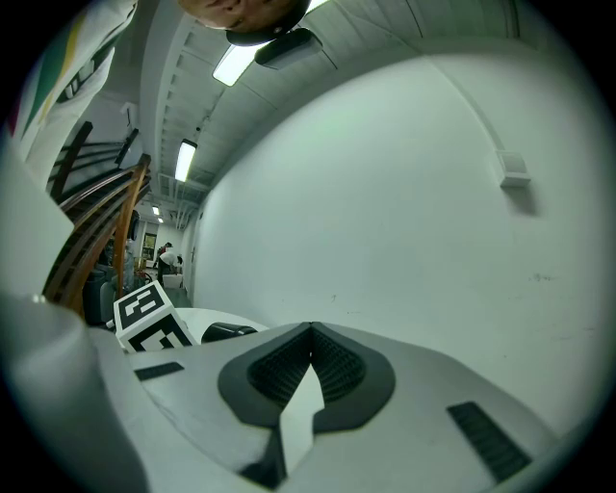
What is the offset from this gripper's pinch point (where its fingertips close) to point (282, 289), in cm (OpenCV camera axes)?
(-11.2, 12.3, 49.5)

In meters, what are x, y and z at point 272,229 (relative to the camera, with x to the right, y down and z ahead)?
(-0.189, -0.092, 0.719)

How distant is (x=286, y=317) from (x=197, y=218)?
3.292m

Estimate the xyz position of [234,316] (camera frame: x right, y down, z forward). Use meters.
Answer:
(-0.366, 0.330, 0.620)

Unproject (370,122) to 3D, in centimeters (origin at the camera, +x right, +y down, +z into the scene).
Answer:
(24.0, -50.5, 45.8)

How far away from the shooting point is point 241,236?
37.92 inches

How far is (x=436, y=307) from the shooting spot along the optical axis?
265mm

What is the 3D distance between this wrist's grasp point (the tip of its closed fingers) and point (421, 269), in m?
0.341

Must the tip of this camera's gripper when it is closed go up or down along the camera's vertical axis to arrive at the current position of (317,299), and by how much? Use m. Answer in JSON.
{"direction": "down", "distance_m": 0.125}

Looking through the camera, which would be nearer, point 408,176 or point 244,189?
point 408,176

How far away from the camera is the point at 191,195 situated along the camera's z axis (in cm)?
273.7

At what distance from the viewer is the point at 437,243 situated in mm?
289

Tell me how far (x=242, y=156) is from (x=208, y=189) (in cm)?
153.0

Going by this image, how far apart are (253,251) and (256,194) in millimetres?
399

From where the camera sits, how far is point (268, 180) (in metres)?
0.861

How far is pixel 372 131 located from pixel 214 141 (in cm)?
215.5

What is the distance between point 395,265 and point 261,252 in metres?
0.629

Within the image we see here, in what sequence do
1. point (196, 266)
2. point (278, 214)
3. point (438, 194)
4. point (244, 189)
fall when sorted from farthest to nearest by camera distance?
point (196, 266)
point (244, 189)
point (278, 214)
point (438, 194)

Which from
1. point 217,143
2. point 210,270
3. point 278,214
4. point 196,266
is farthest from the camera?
point 196,266

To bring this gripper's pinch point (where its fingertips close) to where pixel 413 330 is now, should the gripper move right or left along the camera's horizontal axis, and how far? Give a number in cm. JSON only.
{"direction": "right", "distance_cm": 25.9}

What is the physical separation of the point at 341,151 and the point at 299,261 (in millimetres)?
478

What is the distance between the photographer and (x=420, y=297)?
295 millimetres

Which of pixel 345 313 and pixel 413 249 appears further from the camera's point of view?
pixel 345 313

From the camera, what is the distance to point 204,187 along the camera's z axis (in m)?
2.304

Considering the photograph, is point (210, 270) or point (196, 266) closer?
point (210, 270)

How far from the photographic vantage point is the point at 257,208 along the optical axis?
87.3 centimetres

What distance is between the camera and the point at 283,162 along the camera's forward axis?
2.585ft
